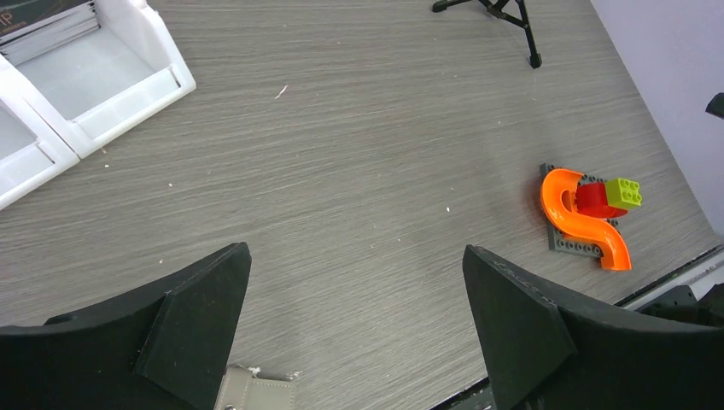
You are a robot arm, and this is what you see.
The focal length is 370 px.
Question: If every pixel's y were replaced by height minus y, which side would the white tray @ [128, 102] land on, left or right?
Answer: left

Question: In standard image coordinates, is the x value of the white tray @ [128, 102] greater than half the image width?
Answer: no

